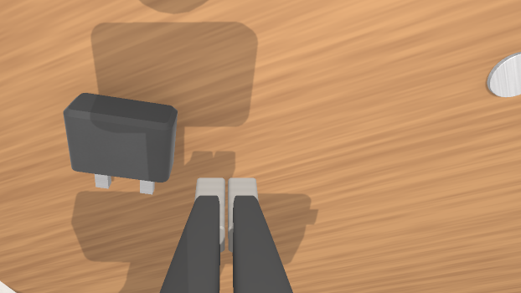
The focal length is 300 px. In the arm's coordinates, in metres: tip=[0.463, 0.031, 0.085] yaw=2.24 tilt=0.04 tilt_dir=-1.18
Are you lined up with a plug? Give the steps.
Plug: at (121, 139)
Going straight down, the gripper lands at: (229, 126)
Gap right in the image ≈ -0.045 m
Gap up in the image ≈ 0.005 m, after correcting for the viewing angle (in raw pixels, the point is below the landing spot)
Image right, in the arm's axes = (cos(yaw), sin(yaw)) = (cos(2.24), sin(2.24)) = (-0.620, 0.784)
Image up, in the arm's axes = (-sin(yaw), cos(yaw)) = (-0.784, -0.620)
Move = gap right × image right + gap up × image up = -0.045 × (-0.620, 0.784) + 0.005 × (-0.784, -0.620) = (0.024, -0.038) m
Target = tip + move = (0.463, 0.031) + (0.024, -0.038) = (0.487, -0.007) m
Distance to move = √(0.024² + (-0.038)²) = 0.045 m
Lined up (within 0.02 m)? 0.045 ≥ 0.02, so no
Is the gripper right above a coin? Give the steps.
Coin: at (516, 74)
Going straight down, the gripper lands at: (229, 126)
Gap right in the image ≈ 0.116 m
Gap up in the image ≈ 0.031 m
Image right, in the arm's axes = (cos(yaw), sin(yaw)) = (cos(2.24), sin(2.24)) = (-0.620, 0.784)
Image up, in the arm's axes = (-sin(yaw), cos(yaw)) = (-0.784, -0.620)
Move = gap right × image right + gap up × image up = 0.116 × (-0.620, 0.784) + 0.031 × (-0.784, -0.620) = (-0.096, 0.072) m
Target = tip + move = (0.463, 0.031) + (-0.096, 0.072) = (0.367, 0.103) m
Distance to move = √((-0.096)² + 0.072²) = 0.120 m
Lined up (within 0.02 m)? 0.120 ≥ 0.02, so no
